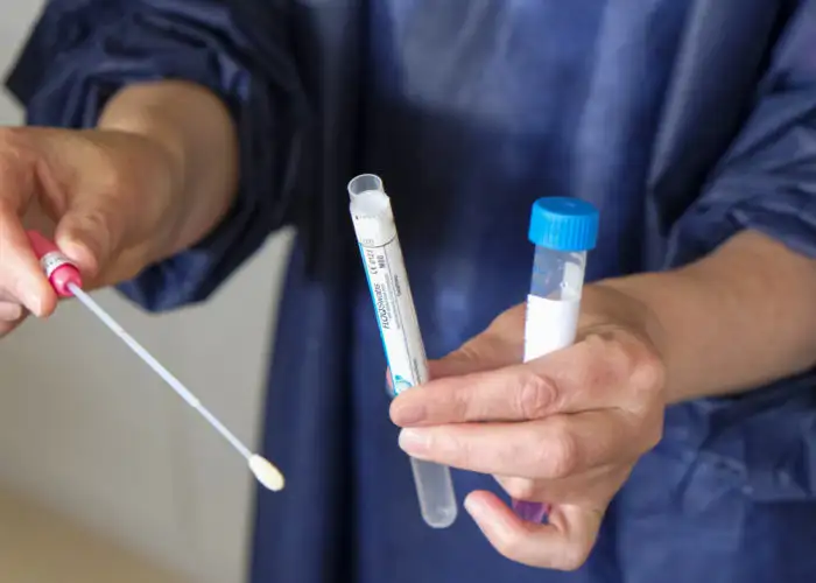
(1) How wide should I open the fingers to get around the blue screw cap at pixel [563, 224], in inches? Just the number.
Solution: 0.8
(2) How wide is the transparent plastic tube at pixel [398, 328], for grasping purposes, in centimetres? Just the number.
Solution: 1.3
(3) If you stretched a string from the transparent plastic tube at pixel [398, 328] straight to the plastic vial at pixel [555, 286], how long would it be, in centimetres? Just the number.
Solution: 5.6
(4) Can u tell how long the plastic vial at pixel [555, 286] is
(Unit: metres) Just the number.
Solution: 0.108
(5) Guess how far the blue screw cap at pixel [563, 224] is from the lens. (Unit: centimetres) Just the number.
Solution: 44.5
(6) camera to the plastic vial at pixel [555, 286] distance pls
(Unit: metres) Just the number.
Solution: 0.478
